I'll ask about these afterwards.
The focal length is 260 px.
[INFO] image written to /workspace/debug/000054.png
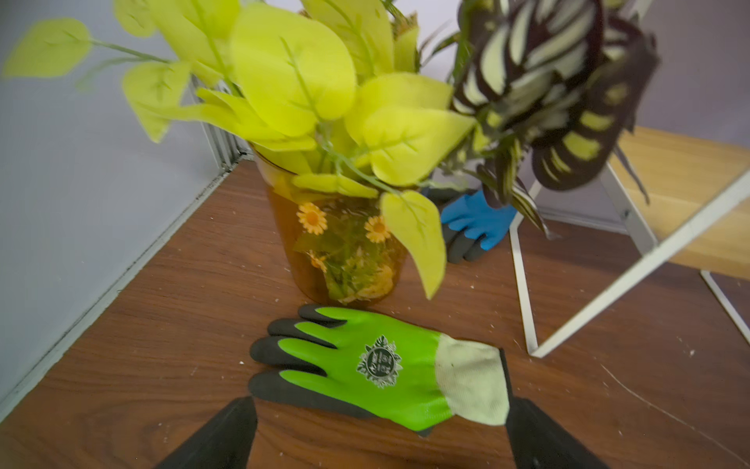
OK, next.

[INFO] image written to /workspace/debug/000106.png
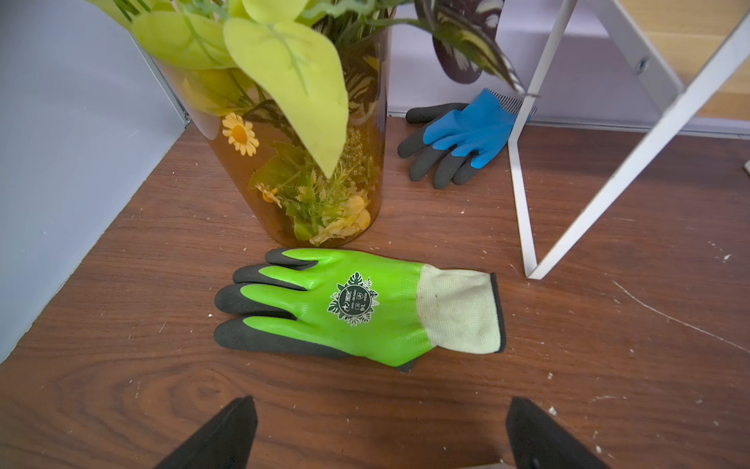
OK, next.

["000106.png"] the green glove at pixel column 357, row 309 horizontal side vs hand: Left.
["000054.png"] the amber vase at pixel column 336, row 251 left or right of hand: Left.
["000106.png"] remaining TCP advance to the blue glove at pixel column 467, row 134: 0.291 metres.
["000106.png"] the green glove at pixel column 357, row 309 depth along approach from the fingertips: 0.115 metres.
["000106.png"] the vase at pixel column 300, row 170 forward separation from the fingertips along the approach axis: 0.135 metres.
